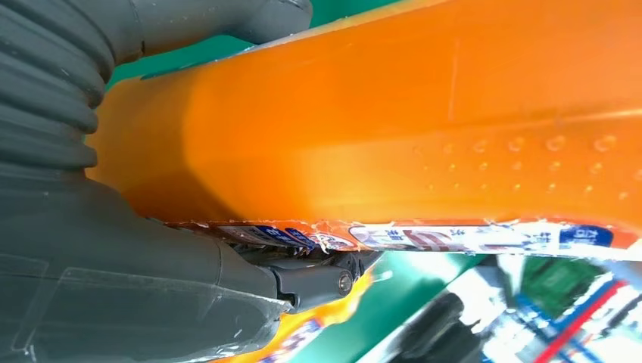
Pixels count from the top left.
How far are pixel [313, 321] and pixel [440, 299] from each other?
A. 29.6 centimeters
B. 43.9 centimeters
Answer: B
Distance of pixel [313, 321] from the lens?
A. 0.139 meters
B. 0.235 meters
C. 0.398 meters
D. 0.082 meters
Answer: C
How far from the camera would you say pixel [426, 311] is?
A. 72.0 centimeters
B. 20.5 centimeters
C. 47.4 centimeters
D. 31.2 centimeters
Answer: A
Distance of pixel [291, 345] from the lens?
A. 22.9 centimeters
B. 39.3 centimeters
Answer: B
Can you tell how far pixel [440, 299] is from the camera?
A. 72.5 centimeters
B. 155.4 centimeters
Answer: A
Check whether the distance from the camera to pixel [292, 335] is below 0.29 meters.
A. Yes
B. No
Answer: B
